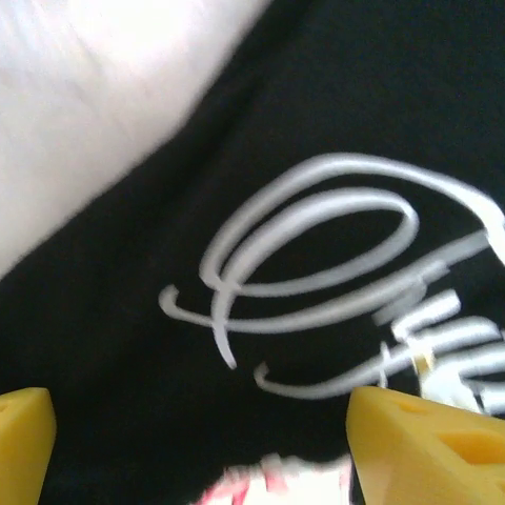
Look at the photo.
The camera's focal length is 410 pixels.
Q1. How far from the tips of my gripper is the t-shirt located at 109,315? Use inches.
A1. 1.2 inches

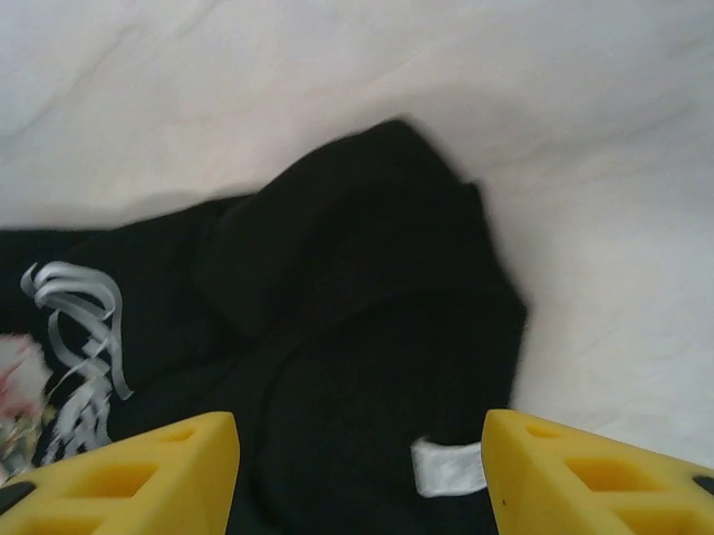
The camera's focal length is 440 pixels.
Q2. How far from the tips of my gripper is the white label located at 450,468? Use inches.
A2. 3.4 inches

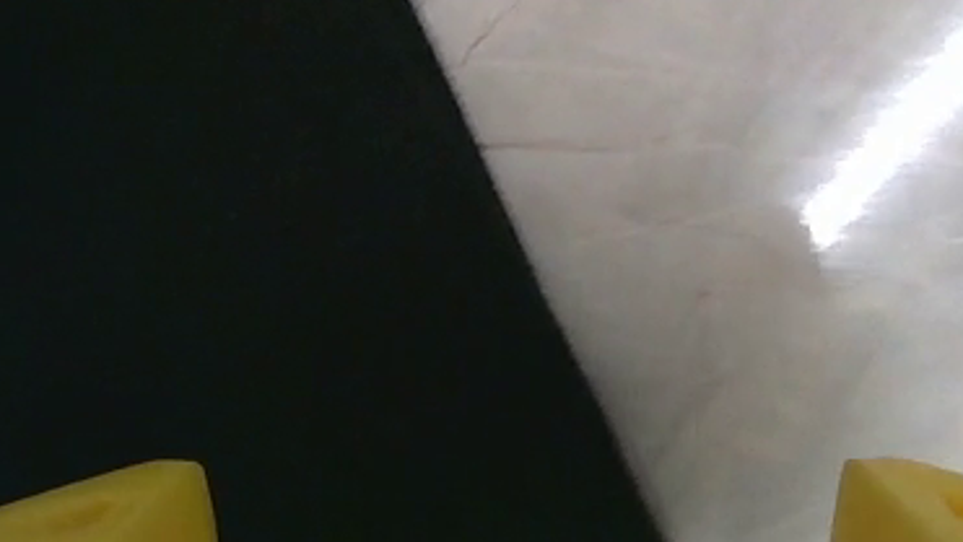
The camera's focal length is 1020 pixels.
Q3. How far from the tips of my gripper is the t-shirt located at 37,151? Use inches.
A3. 2.5 inches

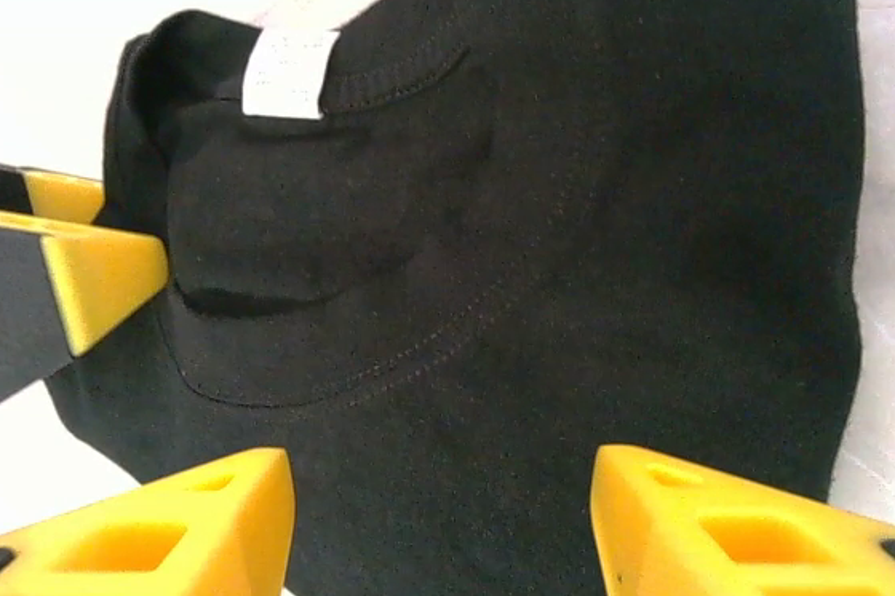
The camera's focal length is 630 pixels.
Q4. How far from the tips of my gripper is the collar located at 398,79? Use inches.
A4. 4.2 inches

